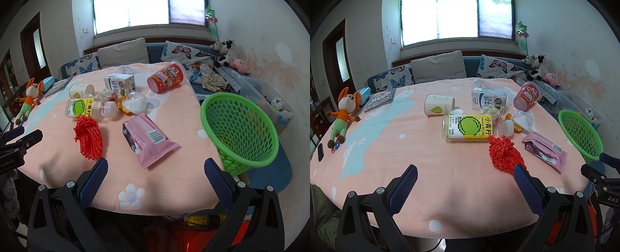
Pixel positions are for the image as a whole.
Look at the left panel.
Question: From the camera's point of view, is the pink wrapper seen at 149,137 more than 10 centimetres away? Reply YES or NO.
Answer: YES.

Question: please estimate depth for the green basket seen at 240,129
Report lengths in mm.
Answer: ~386 millimetres.

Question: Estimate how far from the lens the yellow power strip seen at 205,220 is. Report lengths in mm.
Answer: ~318 millimetres.

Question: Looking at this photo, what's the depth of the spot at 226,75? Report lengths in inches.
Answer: ~38.6 inches.

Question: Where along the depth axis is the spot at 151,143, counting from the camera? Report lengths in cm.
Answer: ~20.4 centimetres.

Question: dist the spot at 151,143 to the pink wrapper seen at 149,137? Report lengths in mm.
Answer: ~12 millimetres.

